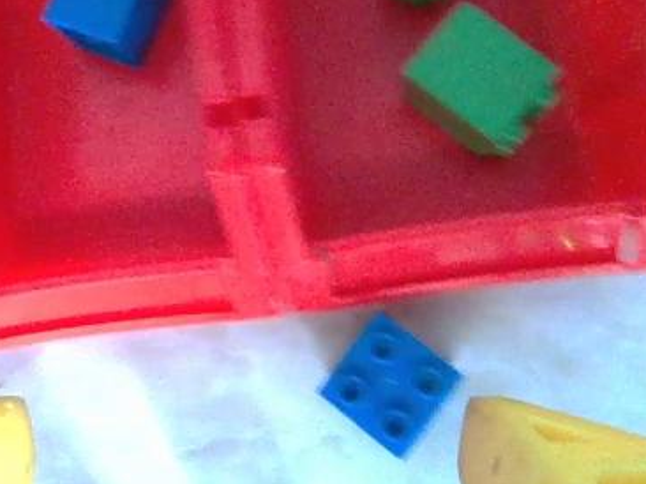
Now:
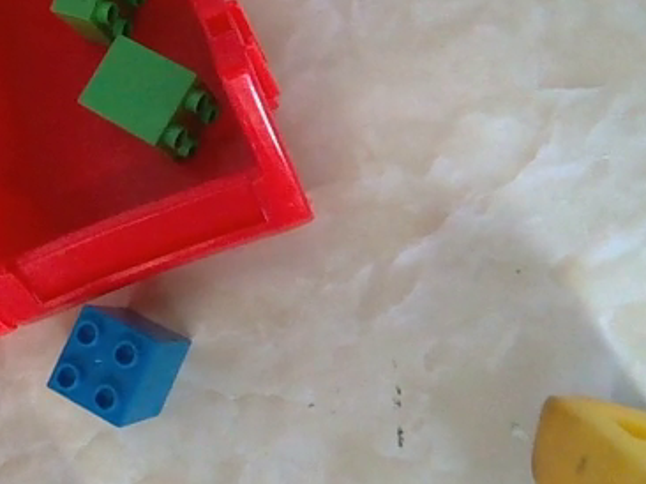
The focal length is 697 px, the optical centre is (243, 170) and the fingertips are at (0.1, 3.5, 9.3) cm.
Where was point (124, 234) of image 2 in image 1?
[455, 243]
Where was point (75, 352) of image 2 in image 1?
[362, 364]
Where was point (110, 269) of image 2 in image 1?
[422, 277]
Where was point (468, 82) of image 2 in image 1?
out of view
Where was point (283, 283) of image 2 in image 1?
[572, 325]
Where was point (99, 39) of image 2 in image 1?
out of view
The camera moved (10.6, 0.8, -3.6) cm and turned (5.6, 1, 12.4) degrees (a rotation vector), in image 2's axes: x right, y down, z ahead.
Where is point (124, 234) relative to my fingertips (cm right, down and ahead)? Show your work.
Match in image 1: (455, 243)
Lens distortion: small
With the camera's turn undone = (455, 243) rotated by (-5.6, -1, -12.4) degrees = (462, 265)
Shift in x = 462 - 124 = 338 px
Pixels from centre = 462 - 243 = 219 px
Depth = (focal length * move right - pixels from centre * move ahead) / shift = (697 * 10.6 - 219 * (-3.6)) / 338 = (7388.2 - (-788.4)) / 338 = 8176.6 / 338 = 24.2 cm
Right of the camera = (x - centre x) * depth / focal length = (124 - 243) * 24.2 / 697 = -4.1 cm
Down from the camera = (y - centre y) * depth / focal length = (234 - 170) * 24.2 / 697 = 2.2 cm
From the fingertips = (right, down, depth) - fingertips = (-4.1, 2.2, 24.2) - (0.1, 3.5, 9.3) = (-4.2, -1.3, 14.9) cm
Between the fingers? no
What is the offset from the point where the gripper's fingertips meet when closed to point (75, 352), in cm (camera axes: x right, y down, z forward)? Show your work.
Match in image 1: (362, 364)
Lens distortion: small
With the camera's turn undone = (362, 364) rotated by (-5.6, -1, -12.4) degrees = (400, 408)
Shift in x = 400 - 75 = 325 px
Pixels from centre = 400 - 243 = 157 px
Depth = (focal length * move right - pixels from centre * move ahead) / shift = (697 * 10.6 - 157 * (-3.6)) / 325 = (7388.2 - (-565.2)) / 325 = 7953.4 / 325 = 24.5 cm
Right of the camera = (x - centre x) * depth / focal length = (75 - 243) * 24.5 / 697 = -5.9 cm
Down from the camera = (y - centre y) * depth / focal length = (352 - 170) * 24.5 / 697 = 6.4 cm
From the fingertips = (right, down, depth) - fingertips = (-5.9, 6.4, 24.5) - (0.1, 3.5, 9.3) = (-6.0, 2.9, 15.2) cm
Between the fingers? no
